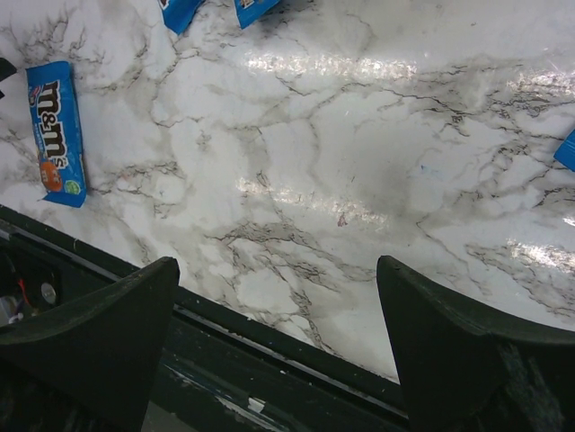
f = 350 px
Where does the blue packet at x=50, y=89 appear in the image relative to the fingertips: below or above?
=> above
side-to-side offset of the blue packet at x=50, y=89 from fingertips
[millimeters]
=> 222 millimeters to the left
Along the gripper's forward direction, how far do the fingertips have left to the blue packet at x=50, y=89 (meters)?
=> 0.230 meters
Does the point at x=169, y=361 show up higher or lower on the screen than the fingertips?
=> lower
